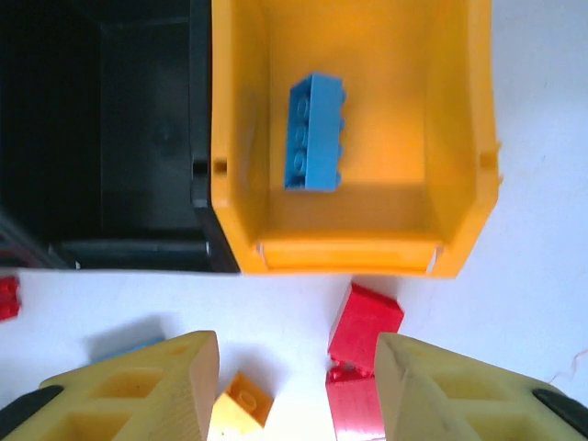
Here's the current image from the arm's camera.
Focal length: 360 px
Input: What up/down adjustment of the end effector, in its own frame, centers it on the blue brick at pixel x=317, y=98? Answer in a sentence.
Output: To bring the jaws onto the blue brick at pixel x=317, y=98 vertically in the wrist view, the gripper should travel 0.043 meters up.
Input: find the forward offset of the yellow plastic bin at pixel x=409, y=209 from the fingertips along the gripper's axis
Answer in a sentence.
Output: The forward offset of the yellow plastic bin at pixel x=409, y=209 from the gripper's fingertips along the gripper's axis is 0.136 meters.
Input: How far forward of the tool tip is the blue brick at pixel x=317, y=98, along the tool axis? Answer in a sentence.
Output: Depth-wise, along the approach, the blue brick at pixel x=317, y=98 lies in front of the fingers by 0.140 meters.
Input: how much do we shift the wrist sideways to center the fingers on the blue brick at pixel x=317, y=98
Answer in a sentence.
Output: Measured sideways from the fingers, the position of the blue brick at pixel x=317, y=98 is 0.011 meters to the right.
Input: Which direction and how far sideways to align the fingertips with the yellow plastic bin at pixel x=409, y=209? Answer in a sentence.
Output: The lateral move that lines the hand up with the yellow plastic bin at pixel x=409, y=209 is 0.070 meters to the right.
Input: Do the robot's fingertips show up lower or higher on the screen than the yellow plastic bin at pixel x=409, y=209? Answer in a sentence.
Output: The robot's fingertips are lower in the photo.
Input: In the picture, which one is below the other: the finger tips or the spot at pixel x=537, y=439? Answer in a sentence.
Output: In the picture, the spot at pixel x=537, y=439 is below the finger tips.
